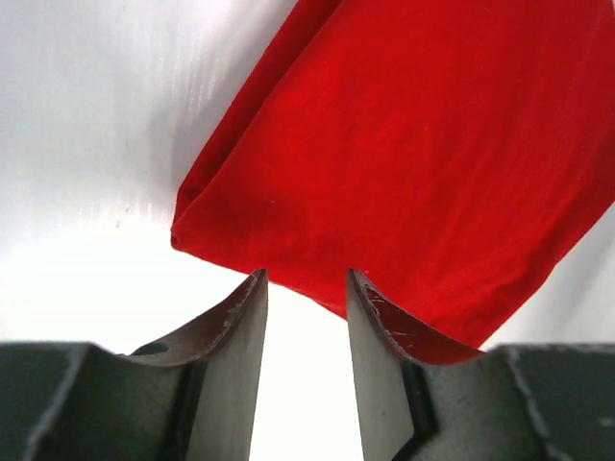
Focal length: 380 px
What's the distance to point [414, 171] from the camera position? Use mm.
199 mm
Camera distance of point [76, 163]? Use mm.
148 mm
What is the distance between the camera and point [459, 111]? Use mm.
193 mm
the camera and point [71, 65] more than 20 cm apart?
No
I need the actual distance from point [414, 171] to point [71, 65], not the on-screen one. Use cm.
15.8 cm
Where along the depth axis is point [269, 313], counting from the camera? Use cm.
21.6 cm
